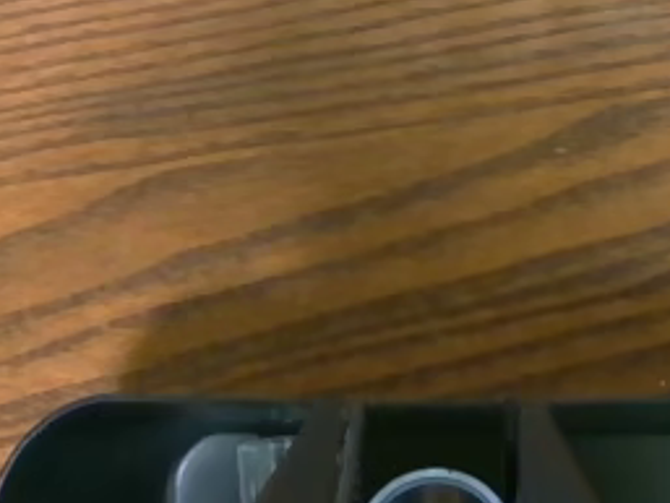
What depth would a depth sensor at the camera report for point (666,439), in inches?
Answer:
approx. 6.1 inches
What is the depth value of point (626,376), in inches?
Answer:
approx. 6.4 inches
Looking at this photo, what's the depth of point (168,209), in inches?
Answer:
approx. 7.9 inches
